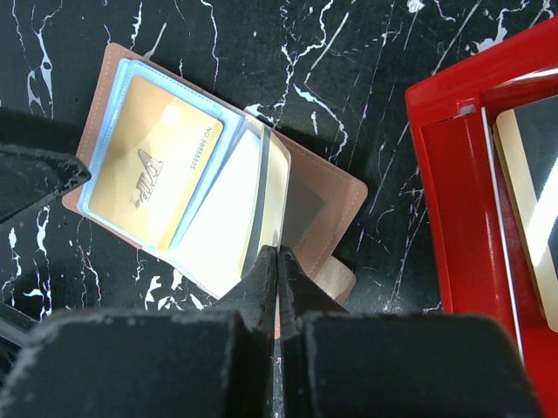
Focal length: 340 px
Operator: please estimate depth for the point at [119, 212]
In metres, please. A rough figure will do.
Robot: 0.20 m.
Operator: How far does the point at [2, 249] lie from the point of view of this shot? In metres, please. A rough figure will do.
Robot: 0.28 m.
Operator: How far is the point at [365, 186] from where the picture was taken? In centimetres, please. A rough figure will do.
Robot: 16 cm.
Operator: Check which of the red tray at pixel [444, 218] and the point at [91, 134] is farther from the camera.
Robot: The point at [91, 134].
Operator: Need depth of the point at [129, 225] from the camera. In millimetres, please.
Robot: 202 mm.
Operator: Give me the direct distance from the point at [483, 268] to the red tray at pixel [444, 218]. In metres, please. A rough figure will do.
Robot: 0.02 m.
